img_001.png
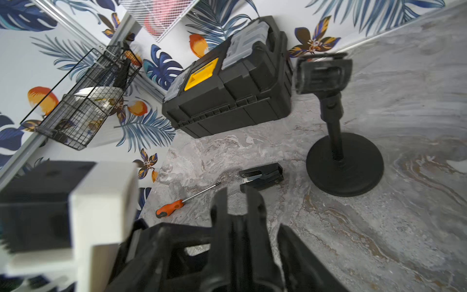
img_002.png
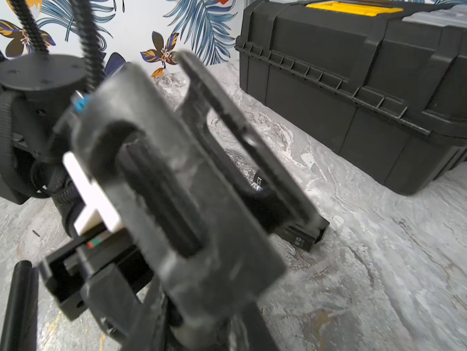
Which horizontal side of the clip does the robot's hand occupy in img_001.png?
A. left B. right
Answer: A
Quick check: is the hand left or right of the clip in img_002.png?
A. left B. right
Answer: A
